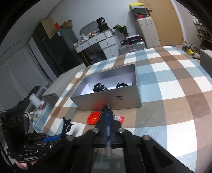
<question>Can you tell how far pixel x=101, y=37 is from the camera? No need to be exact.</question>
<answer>approximately 1324 millimeters</answer>
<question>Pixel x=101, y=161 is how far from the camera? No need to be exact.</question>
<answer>approximately 114 millimeters</answer>
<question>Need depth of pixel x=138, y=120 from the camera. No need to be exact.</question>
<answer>approximately 151 millimeters</answer>
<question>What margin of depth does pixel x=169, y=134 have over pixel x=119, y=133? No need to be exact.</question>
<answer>approximately 22 millimeters</answer>
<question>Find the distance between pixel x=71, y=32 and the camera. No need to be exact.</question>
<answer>approximately 1602 millimeters</answer>
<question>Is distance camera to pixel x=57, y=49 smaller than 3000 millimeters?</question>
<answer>yep</answer>
